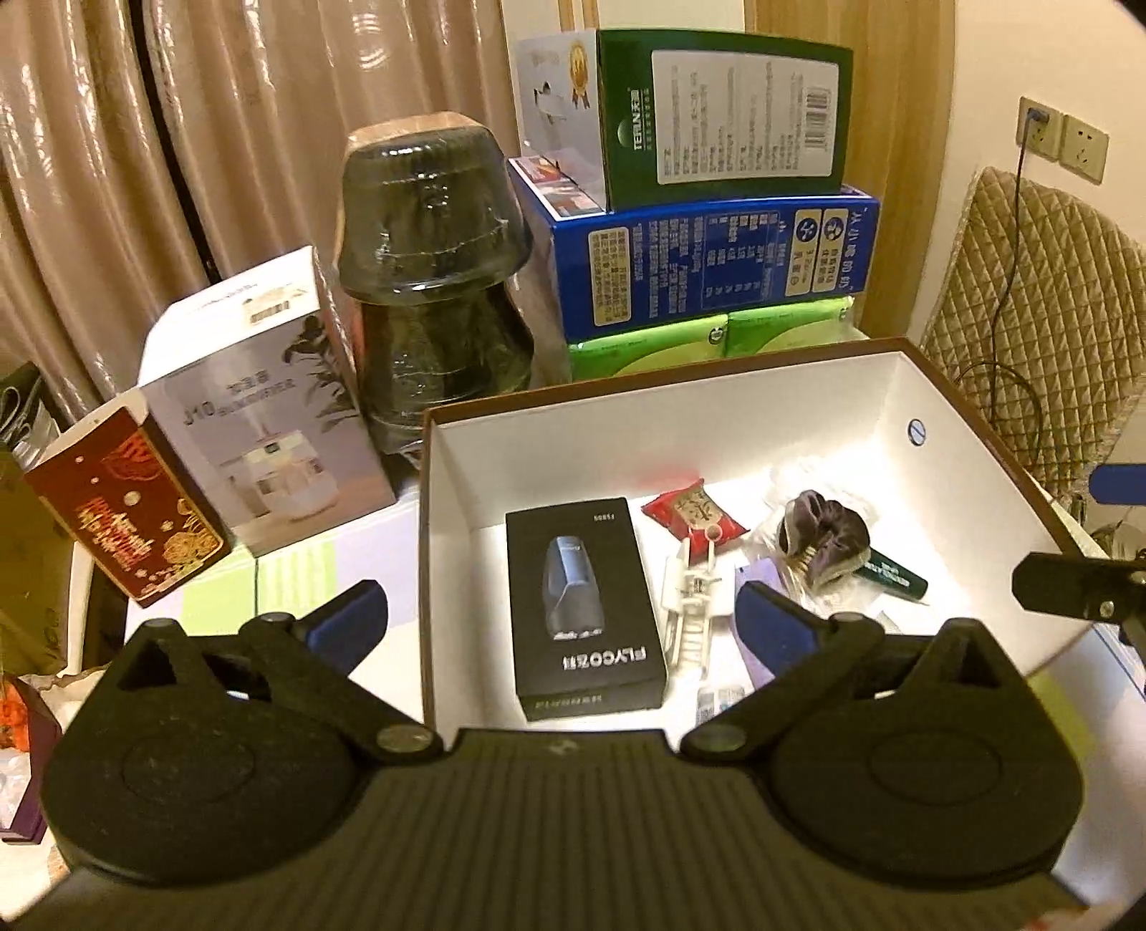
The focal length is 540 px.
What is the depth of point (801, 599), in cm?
30.8
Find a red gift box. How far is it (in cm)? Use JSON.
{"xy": [128, 516], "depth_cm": 29.4}
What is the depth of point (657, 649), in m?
0.268
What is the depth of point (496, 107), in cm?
106.6
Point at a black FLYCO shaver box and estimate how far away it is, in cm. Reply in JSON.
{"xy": [587, 609], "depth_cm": 28.7}
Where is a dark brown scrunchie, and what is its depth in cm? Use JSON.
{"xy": [824, 538], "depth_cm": 29.7}
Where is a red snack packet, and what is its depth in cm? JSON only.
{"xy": [691, 513], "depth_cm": 35.0}
